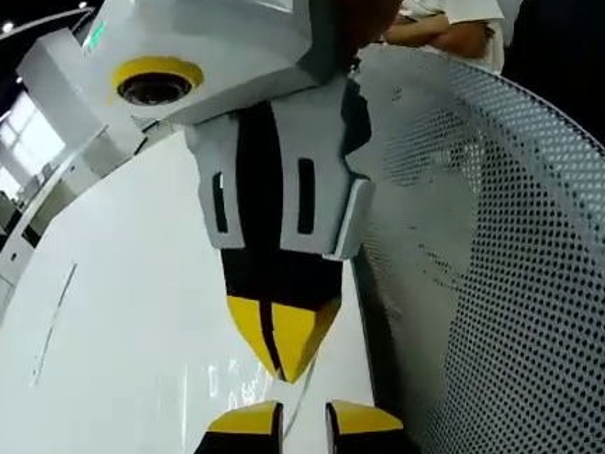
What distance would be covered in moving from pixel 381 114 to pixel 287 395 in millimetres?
237

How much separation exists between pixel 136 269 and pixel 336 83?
1.360 ft

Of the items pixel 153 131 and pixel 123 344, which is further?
pixel 153 131

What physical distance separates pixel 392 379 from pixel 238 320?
134mm

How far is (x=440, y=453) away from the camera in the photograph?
135mm

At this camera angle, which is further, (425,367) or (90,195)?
(90,195)

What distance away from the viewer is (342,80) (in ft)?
0.296

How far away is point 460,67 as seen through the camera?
0.141m

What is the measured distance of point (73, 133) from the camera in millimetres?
3064

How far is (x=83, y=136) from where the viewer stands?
123.02 inches

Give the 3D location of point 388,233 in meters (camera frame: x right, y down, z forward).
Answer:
(0.070, 0.004, 0.235)

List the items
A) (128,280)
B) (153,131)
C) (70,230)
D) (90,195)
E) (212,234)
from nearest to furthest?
(212,234)
(128,280)
(70,230)
(90,195)
(153,131)

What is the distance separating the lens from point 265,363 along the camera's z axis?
133 mm

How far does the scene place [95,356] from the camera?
11.94 inches

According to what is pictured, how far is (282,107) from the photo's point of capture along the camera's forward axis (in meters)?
0.103

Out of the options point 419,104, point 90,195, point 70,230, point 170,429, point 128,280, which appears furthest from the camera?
point 90,195

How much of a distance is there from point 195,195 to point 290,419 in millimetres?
381

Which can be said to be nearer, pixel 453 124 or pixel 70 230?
pixel 453 124

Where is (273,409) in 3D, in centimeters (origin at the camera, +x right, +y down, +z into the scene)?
(-1.0, 6.3, 8.8)

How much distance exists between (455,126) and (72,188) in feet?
10.111

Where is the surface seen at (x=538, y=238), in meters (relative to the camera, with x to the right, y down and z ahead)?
(0.108, 0.001, 0.104)

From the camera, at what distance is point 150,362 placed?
0.872 ft

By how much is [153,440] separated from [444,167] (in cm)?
33.3
